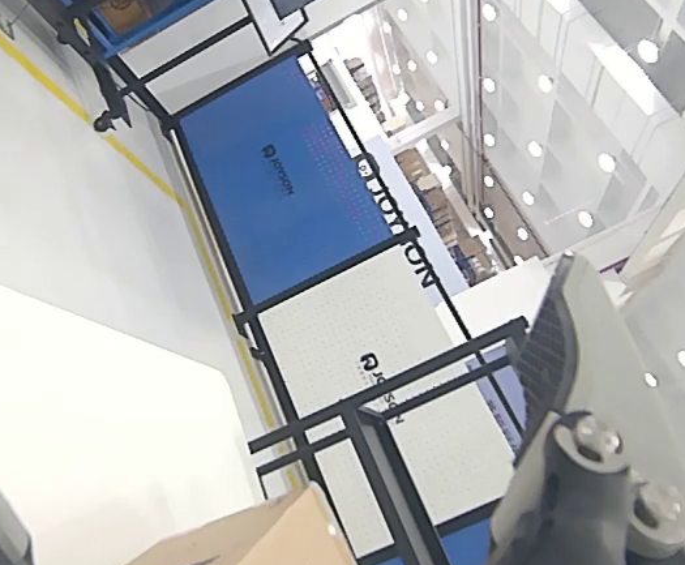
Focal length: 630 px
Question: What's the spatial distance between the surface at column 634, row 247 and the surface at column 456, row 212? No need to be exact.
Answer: 1.5 metres

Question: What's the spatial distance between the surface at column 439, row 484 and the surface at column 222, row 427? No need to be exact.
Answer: 2.5 metres

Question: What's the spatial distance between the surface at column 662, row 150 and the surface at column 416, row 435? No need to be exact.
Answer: 3.2 metres

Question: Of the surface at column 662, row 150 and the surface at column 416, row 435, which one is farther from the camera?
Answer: the surface at column 662, row 150

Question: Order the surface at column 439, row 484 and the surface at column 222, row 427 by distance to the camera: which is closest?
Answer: the surface at column 222, row 427

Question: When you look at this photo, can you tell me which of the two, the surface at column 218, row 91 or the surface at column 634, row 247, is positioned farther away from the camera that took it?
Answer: the surface at column 634, row 247

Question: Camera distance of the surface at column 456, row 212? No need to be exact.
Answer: 5.7 metres

